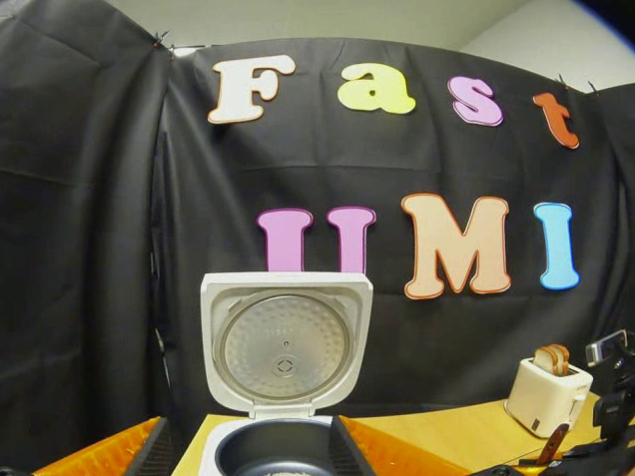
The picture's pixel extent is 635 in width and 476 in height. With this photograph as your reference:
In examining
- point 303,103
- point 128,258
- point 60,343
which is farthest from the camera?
point 303,103

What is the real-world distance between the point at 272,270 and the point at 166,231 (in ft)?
1.02

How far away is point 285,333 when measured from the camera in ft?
1.38

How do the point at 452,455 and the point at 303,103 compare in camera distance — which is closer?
the point at 452,455

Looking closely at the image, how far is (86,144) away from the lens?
0.53 m

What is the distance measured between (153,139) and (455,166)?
0.85 m

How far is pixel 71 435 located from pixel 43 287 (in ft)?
1.13

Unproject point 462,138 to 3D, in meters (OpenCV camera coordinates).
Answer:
(0.440, -0.341, 0.837)

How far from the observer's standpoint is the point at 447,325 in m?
0.78

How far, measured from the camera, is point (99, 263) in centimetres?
58.3

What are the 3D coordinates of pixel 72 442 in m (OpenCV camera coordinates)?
(-0.455, 0.444, 0.352)

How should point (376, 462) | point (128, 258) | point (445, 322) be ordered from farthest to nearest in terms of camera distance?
point (445, 322) > point (128, 258) > point (376, 462)

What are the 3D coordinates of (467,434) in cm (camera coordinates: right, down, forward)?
(36.8, 46.1, 52.5)

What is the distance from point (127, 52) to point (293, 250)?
826 mm

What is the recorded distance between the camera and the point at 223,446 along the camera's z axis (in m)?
0.32

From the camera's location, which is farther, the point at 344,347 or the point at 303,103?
the point at 303,103

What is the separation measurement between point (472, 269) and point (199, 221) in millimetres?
760

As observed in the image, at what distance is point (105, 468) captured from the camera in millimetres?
65

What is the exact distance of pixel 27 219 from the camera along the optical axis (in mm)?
364

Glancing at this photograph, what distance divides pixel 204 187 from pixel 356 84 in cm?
58.5

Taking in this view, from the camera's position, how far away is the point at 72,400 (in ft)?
1.30

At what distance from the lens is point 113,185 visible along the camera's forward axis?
646mm

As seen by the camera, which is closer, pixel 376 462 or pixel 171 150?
pixel 376 462
